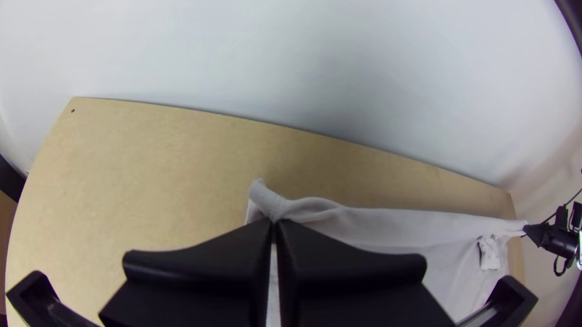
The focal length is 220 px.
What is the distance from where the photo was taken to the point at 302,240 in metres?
0.067

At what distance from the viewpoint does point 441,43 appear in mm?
176

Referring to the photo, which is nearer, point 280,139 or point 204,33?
point 204,33

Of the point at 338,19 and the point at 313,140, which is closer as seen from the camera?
the point at 338,19

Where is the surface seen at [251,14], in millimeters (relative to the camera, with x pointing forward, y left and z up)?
(160, 33, 134)

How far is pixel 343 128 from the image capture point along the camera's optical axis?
301 mm

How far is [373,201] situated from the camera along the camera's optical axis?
0.253 metres

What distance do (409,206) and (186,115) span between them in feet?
1.025

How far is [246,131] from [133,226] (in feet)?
0.527

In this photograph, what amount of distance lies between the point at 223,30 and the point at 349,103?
17.3cm

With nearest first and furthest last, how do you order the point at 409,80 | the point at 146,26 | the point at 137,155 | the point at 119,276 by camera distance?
the point at 119,276 → the point at 146,26 → the point at 137,155 → the point at 409,80

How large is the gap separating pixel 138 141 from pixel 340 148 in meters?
0.246

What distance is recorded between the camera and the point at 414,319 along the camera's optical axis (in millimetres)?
30

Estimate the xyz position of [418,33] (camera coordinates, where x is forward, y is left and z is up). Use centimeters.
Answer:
(17.1, -13.9, 13.7)

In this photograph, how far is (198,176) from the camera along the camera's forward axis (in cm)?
20.0

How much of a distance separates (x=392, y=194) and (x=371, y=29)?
204 millimetres

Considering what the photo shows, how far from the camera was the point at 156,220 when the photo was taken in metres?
0.163

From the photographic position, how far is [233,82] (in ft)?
0.741

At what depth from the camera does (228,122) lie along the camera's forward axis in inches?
9.68

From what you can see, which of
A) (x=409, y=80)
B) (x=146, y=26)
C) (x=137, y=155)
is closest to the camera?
(x=146, y=26)

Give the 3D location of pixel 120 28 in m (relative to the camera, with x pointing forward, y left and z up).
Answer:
(0.137, 0.170, 0.141)

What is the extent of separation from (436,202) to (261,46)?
33.8 centimetres
